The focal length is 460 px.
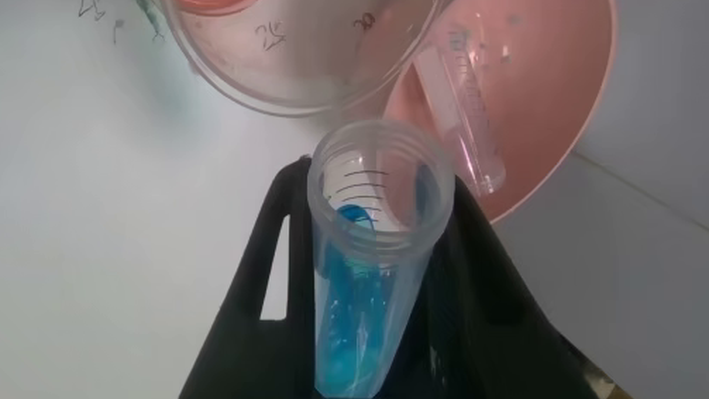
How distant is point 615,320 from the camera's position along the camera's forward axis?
0.55 metres

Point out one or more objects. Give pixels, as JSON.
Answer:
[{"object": "empty clear tube", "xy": [463, 102]}]

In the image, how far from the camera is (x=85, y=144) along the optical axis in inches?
7.92

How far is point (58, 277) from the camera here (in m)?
0.23

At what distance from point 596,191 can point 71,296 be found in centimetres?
43.1

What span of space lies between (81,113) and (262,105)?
0.09 metres

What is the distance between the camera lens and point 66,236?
0.724ft

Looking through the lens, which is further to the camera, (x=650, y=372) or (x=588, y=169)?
(x=650, y=372)

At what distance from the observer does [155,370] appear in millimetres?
307

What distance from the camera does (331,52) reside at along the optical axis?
0.24 meters

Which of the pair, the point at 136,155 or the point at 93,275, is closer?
the point at 136,155

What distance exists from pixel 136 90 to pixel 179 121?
0.03m

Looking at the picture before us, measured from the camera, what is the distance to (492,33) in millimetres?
272

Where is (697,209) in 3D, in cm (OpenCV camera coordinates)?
(25.4, 0.7, 35.2)

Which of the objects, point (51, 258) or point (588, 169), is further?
point (588, 169)

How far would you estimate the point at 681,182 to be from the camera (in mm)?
349

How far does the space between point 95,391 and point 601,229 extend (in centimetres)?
46.2

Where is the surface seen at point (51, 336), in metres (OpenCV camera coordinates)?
(-0.171, 0.077, 0.247)
